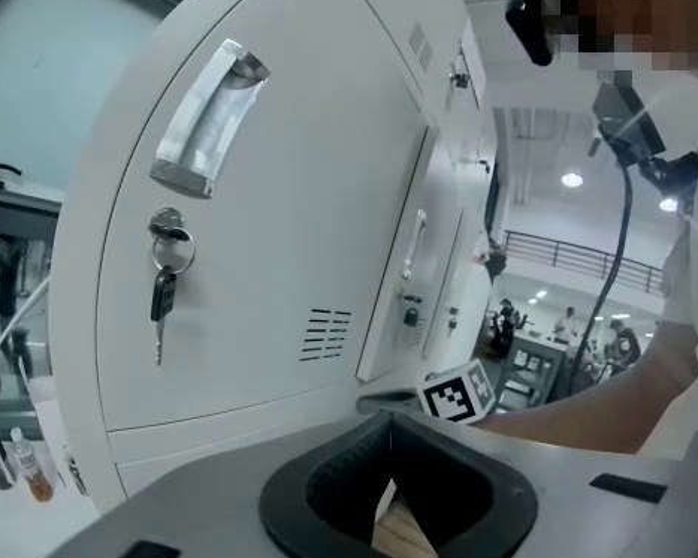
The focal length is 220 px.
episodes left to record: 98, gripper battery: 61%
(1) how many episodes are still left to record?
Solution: There are 98 episodes left to record.
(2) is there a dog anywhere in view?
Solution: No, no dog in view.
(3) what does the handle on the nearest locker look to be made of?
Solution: It looks like shiny chromed metal or plastic.
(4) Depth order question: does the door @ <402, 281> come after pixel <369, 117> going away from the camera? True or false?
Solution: true
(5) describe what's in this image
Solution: A fisheye wrist-camera view of a light grey locker cabinet with handles and keys in its locks, with a black-rimmed gripper in front and people at workbenches in a large room behind.
